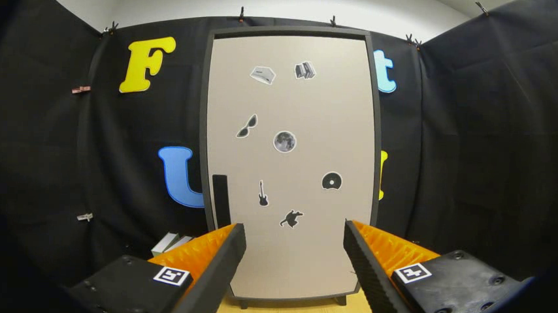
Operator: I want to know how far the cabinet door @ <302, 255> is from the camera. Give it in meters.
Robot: 0.440m.
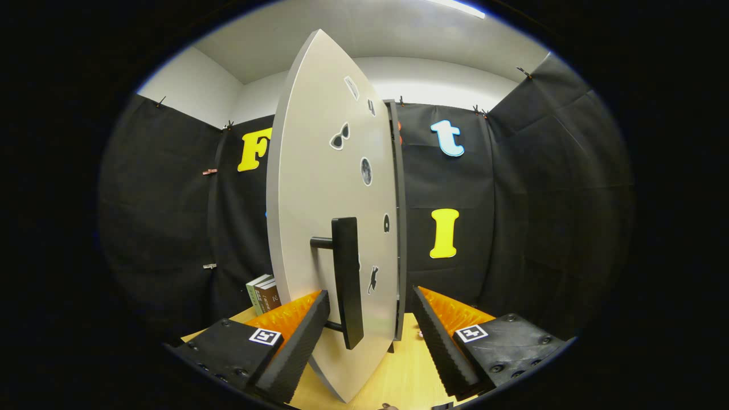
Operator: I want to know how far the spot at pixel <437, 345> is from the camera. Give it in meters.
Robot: 0.071m.
